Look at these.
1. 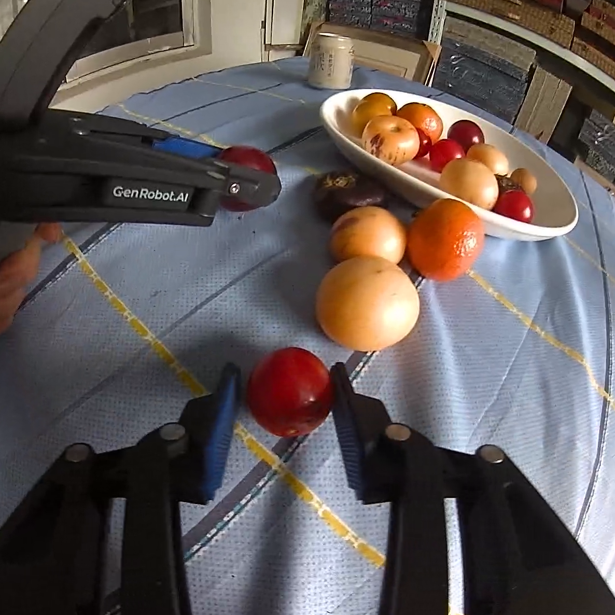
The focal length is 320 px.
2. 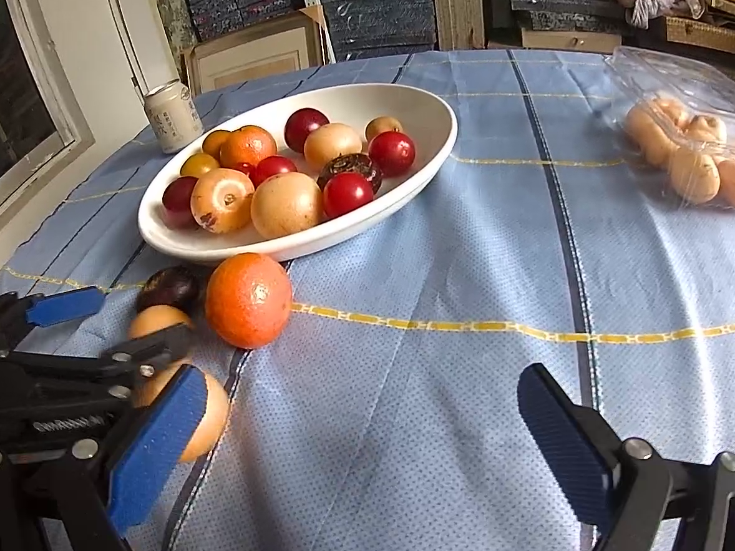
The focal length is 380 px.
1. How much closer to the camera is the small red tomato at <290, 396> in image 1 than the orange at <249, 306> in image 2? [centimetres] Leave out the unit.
6.5
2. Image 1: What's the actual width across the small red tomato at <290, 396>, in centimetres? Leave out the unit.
3.2
